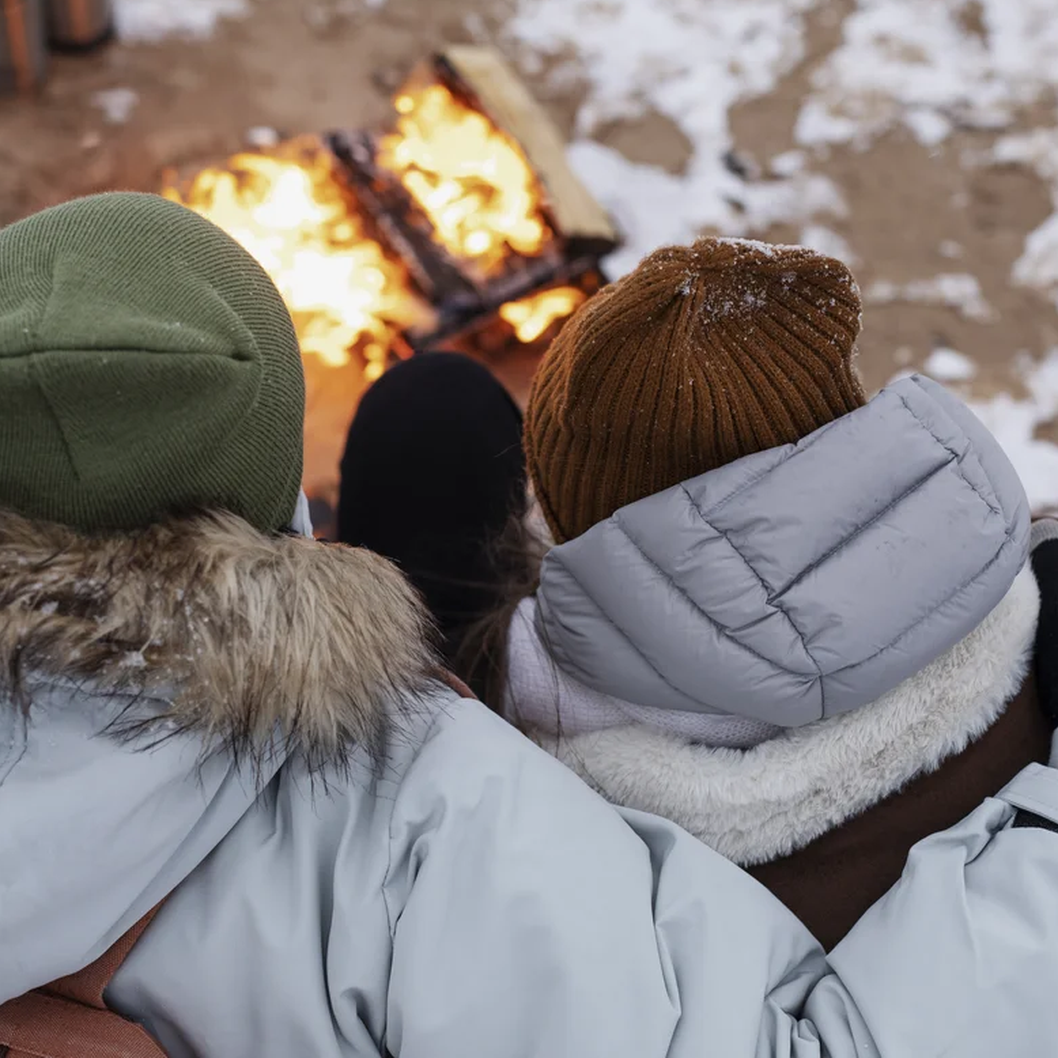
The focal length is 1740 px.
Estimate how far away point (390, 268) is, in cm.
149.3
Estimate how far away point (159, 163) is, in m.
1.631
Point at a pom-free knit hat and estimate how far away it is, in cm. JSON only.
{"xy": [105, 374], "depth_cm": 77.7}
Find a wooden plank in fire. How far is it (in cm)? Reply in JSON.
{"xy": [532, 142], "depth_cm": 155.1}
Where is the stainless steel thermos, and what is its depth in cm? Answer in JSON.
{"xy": [6, 4], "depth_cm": 156.6}
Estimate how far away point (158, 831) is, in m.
0.807
